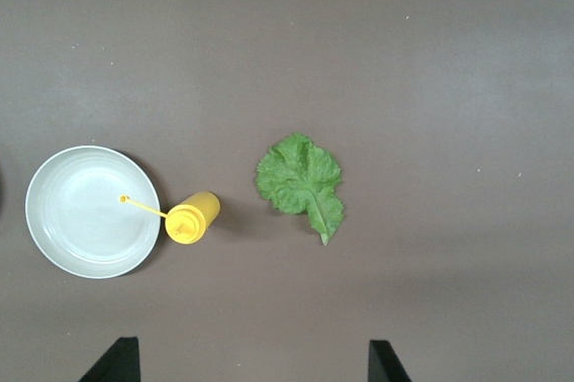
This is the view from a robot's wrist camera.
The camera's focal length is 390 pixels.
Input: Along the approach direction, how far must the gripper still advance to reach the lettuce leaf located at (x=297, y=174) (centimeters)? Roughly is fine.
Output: 42cm or so.
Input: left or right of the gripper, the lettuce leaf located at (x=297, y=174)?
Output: Easy: right.
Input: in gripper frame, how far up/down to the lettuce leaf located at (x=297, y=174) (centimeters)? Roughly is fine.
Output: Move the gripper 6cm up.
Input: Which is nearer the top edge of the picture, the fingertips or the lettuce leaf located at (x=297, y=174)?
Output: The lettuce leaf located at (x=297, y=174) is nearer the top of the picture than the fingertips.
